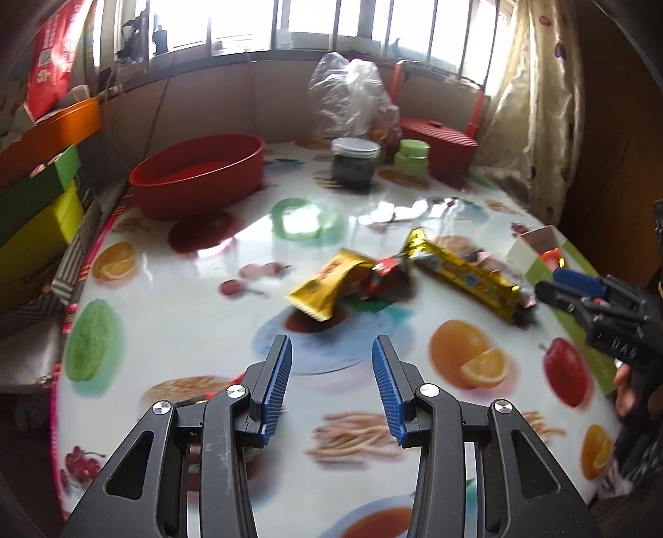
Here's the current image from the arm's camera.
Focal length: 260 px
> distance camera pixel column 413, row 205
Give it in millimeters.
Roughly 343mm.
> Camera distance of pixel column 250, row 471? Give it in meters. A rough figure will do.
Roughly 0.12m.
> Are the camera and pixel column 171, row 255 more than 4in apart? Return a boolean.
True
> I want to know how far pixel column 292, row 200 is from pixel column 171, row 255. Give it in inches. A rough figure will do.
Roughly 7in.
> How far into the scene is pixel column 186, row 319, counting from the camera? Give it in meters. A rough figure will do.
Roughly 0.19m.
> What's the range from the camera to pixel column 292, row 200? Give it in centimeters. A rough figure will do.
Roughly 32cm.
